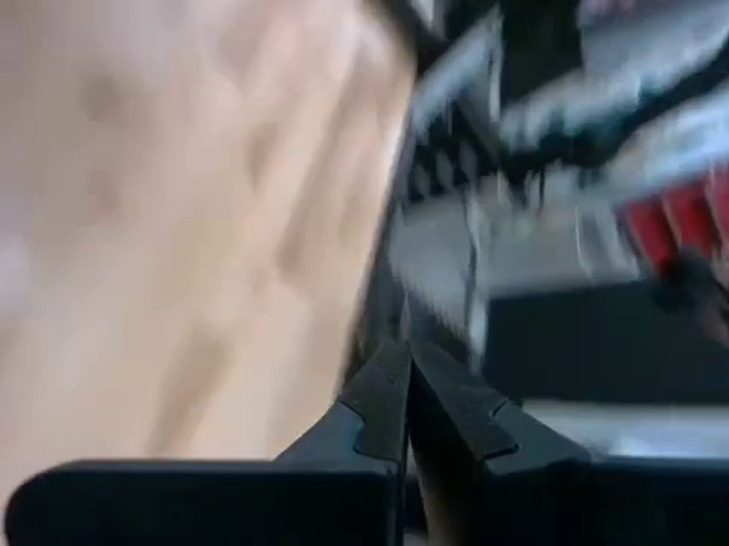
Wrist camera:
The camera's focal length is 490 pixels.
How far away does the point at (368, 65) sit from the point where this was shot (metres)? 0.545 m
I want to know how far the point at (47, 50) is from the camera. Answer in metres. 0.274 m
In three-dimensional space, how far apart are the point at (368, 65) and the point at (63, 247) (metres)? 0.396 m
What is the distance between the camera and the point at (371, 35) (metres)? 0.565 m
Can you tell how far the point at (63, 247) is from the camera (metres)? 0.254 m
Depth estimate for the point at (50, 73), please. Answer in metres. 0.272 m
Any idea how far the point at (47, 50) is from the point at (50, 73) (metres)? 0.014 m
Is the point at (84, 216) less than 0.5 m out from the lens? Yes
